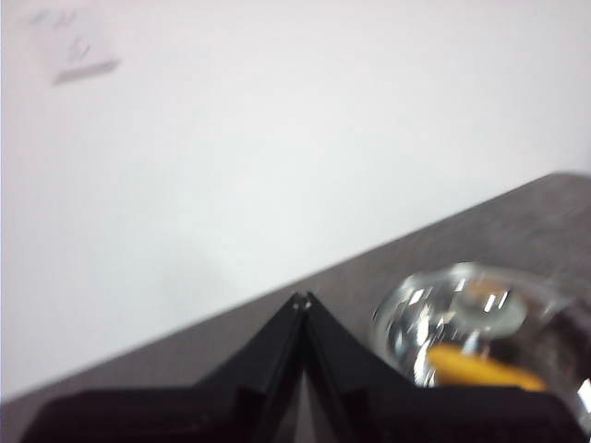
Please tell me the depth of the spot at <362, 410> as seen from the camera. Reply in plain English.
The depth is 0.060 m.
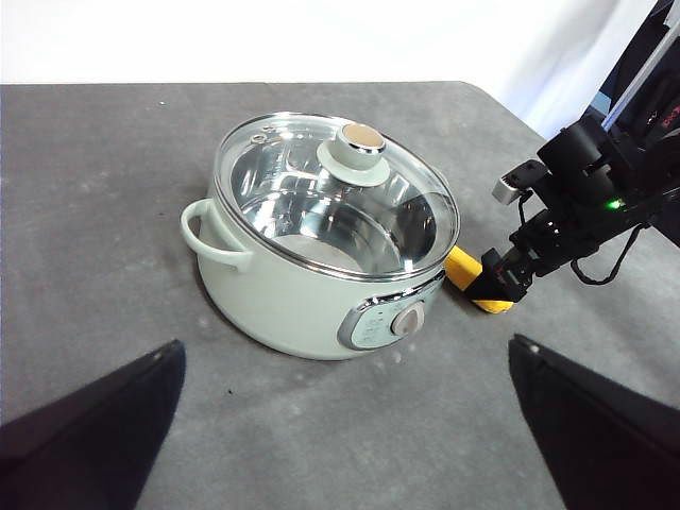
Please tell me the depth of the spot at <630, 255> as seen from the camera. Reply in plain English.
The depth is 0.803 m.
